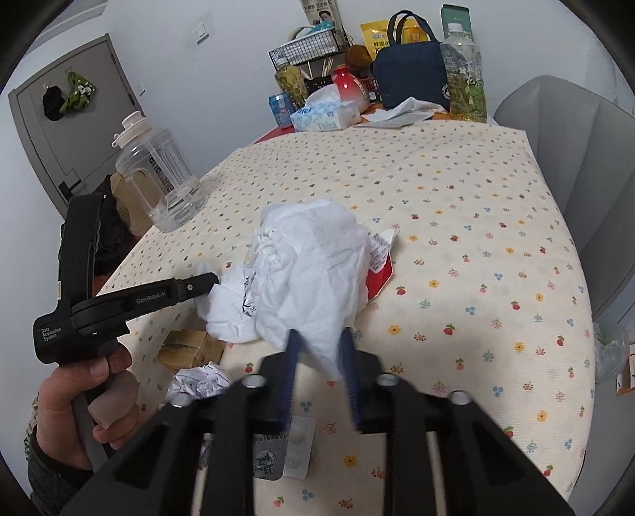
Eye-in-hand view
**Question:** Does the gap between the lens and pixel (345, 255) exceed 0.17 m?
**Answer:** no

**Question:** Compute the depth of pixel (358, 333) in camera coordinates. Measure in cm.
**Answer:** 15.9 cm

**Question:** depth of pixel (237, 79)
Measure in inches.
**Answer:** 32.9 in

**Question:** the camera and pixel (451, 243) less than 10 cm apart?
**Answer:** no

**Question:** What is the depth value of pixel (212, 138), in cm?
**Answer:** 116.3 cm

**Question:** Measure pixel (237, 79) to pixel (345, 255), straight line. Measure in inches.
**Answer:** 47.3 in

